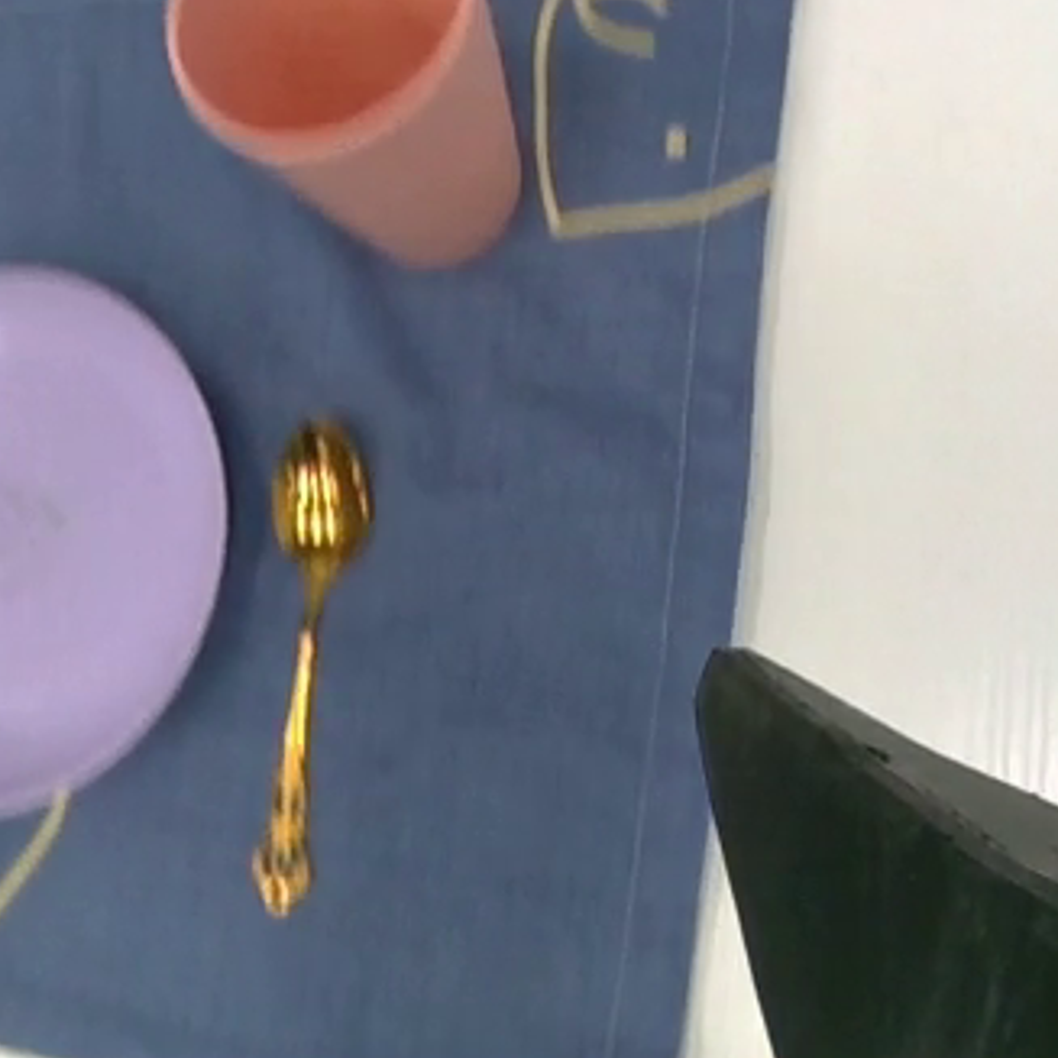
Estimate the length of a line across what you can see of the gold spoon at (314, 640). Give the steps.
True size ~ 16.1 cm
Endpoints: (301, 899), (326, 421)
Apparent size = sqrt((326 - 301)**2 + (899 - 421)**2) = 479 px
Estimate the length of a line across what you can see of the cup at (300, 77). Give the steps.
True size ~ 8.4 cm
Endpoints: (186, 103), (493, 35)
Apparent size = sqrt((493 - 186)**2 + (103 - 35)**2) = 314 px
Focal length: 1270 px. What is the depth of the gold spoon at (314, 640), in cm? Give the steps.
Depth = focal length * true size / apparent size = 1270 * 16.1 / 479 = 42.7 cm
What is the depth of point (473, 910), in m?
0.402
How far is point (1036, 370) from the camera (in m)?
0.379
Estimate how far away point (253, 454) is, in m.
0.455
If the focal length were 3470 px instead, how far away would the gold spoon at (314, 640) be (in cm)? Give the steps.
Depth = focal length * true size / apparent size = 3470 * 16.1 / 479 = 116.6 cm
